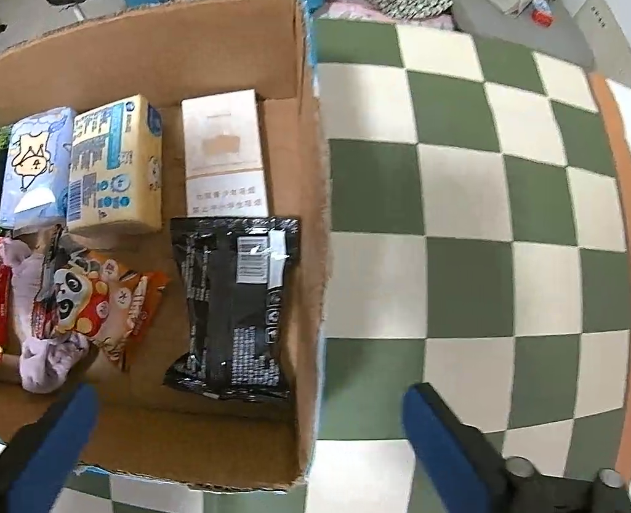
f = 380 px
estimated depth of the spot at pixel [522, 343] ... 10.3 inches.
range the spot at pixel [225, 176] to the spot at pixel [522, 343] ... 9.9 inches.
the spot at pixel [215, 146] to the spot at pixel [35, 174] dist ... 5.5 inches.
